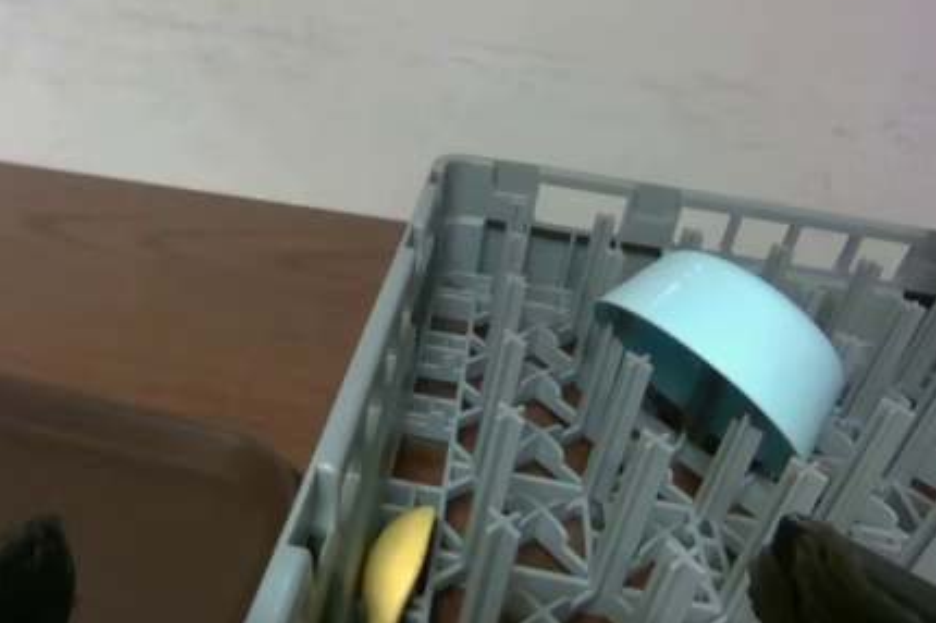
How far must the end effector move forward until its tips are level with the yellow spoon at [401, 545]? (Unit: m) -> 0.135 metres
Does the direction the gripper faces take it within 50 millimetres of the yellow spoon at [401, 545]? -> No
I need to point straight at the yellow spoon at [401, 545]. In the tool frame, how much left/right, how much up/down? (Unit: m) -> Left 0.003 metres, down 0.119 metres
